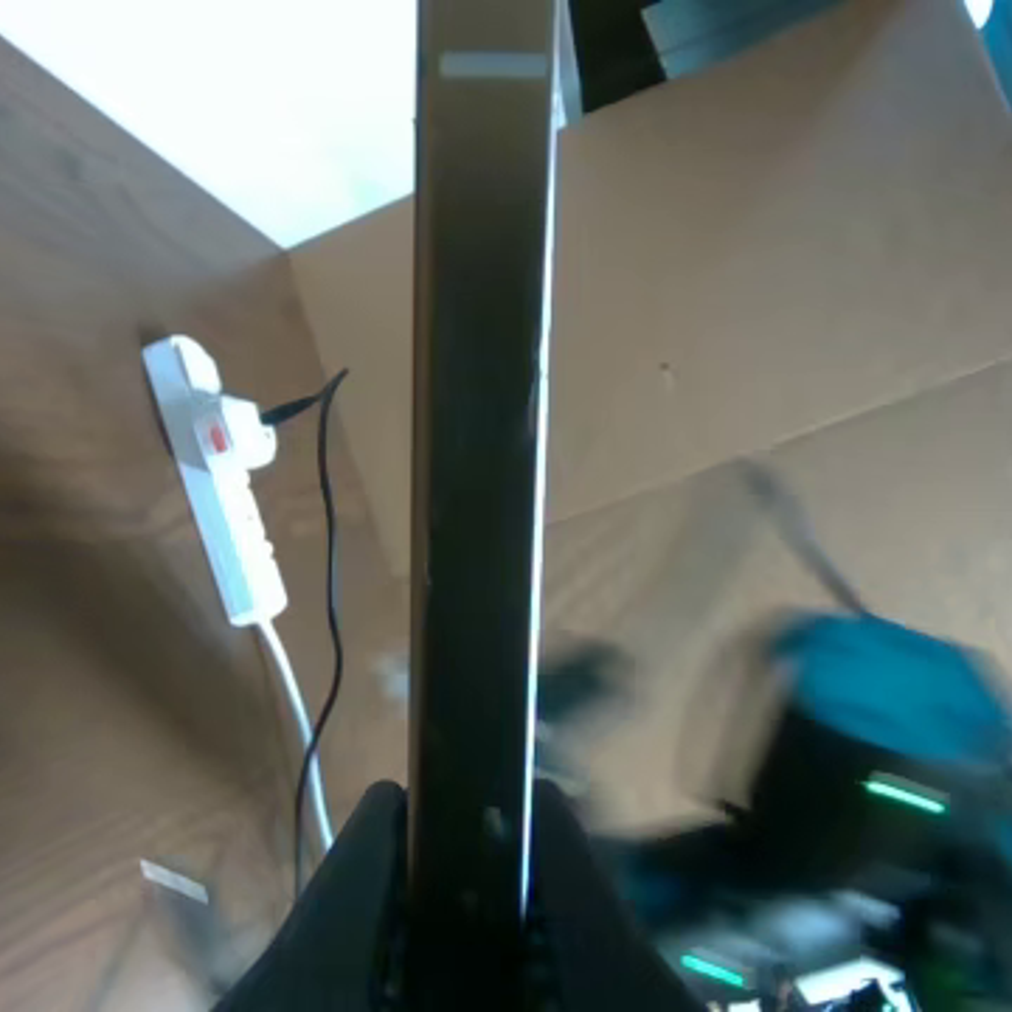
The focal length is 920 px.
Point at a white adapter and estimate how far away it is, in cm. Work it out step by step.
Location: (220, 439)
Edges: (189, 339), (279, 611)
Size in the image = sqrt((279 - 189)^2 + (611 - 339)^2) = 287 px
Actual size ≈ 20.2 cm
Depth = focal length * actual size / size in the image = 920 * 20.2 / 287 = 64.8 cm
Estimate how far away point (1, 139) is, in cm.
55.0
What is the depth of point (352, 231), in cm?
105.0
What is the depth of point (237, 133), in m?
0.806
